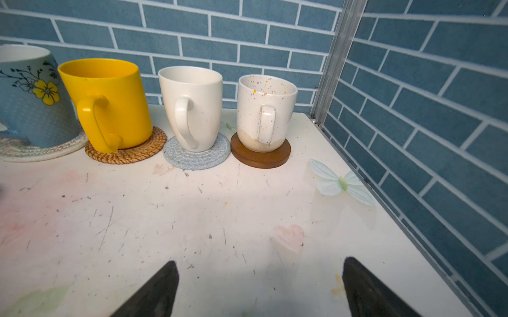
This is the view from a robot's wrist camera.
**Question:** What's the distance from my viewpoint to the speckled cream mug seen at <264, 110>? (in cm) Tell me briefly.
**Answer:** Maybe 21.9 centimetres.

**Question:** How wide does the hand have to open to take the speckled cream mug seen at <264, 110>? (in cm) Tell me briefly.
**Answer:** I'd say 8.1 centimetres.

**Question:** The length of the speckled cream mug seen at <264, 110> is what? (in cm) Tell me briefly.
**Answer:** I make the speckled cream mug seen at <264, 110> about 12.5 centimetres.

